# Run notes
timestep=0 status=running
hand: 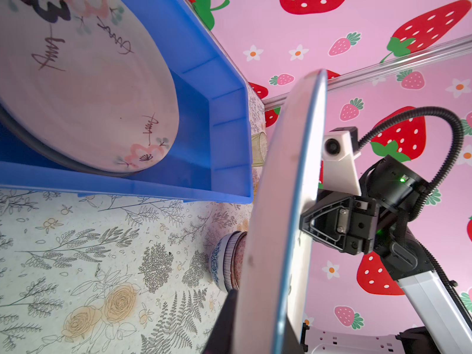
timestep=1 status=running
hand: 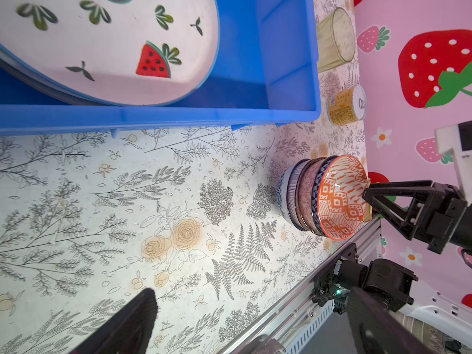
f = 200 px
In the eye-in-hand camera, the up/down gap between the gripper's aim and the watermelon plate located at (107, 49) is 4.4 in up.
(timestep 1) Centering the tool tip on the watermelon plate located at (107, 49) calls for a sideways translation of 5.2 in left.
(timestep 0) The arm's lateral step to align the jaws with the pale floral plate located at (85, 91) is 6.7 in left.
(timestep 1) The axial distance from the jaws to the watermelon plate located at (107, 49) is 6.2 in.
